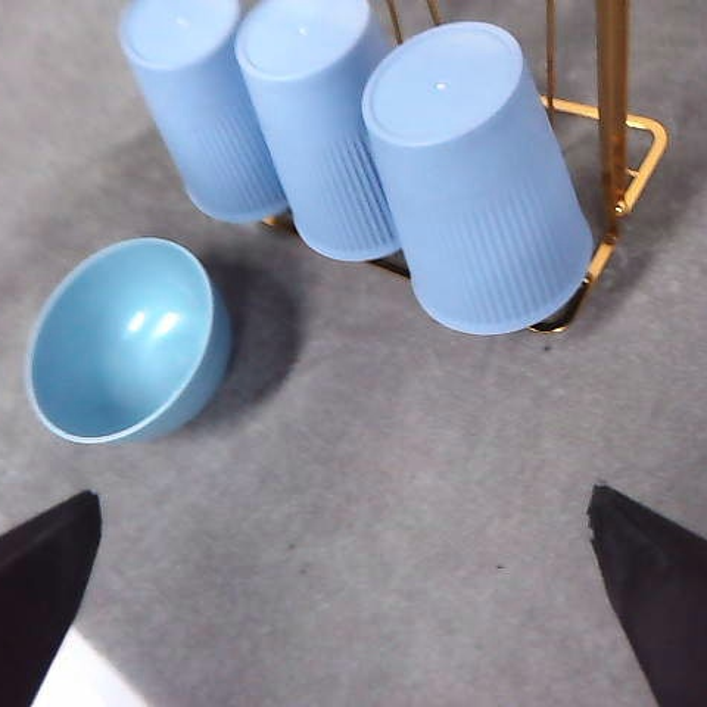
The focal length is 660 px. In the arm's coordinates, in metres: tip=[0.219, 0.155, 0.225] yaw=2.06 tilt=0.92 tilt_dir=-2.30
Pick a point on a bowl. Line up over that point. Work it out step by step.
Bowl: at (127, 342)
Where the gripper would land: (532, 615)
Offset right in the image: about -0.219 m
Offset up in the image: about 0.161 m
Image right, in the arm's axes = (cos(yaw), sin(yaw)) = (cos(2.06), sin(2.06)) = (-0.470, 0.883)
Image up, in the arm's axes = (-sin(yaw), cos(yaw)) = (-0.883, -0.470)
Move = offset right * image right + offset up * image up = -0.219 * (-0.470, 0.883) + 0.161 * (-0.883, -0.470) = (-0.039, -0.269) m
New position = tip + move = (0.219, 0.155) + (-0.039, -0.269) = (0.180, -0.114) m
Length of the move = sqrt((-0.039)^2 + (-0.269)^2) = 0.272 m
Lined up to begin with (within 0.02 m)? 0.272 >= 0.02, so no
